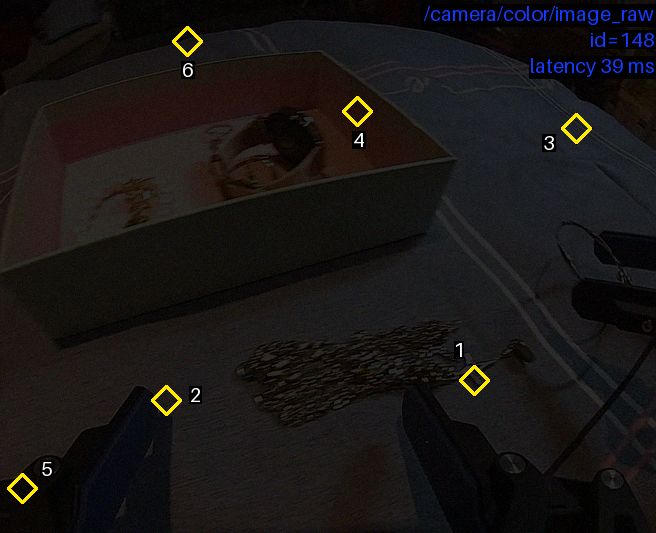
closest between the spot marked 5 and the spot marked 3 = The spot marked 5.
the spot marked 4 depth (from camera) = 23.3 centimeters.
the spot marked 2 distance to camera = 12.7 centimeters.
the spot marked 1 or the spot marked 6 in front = The spot marked 1.
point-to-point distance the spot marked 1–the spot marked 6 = 45.8 centimeters.
